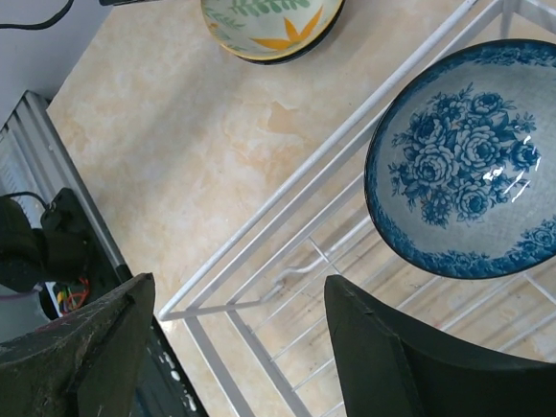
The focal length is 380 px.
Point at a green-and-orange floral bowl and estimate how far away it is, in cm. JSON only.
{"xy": [265, 28], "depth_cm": 33.5}
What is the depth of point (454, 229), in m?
0.227
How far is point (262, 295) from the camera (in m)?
0.352
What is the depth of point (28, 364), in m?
0.064
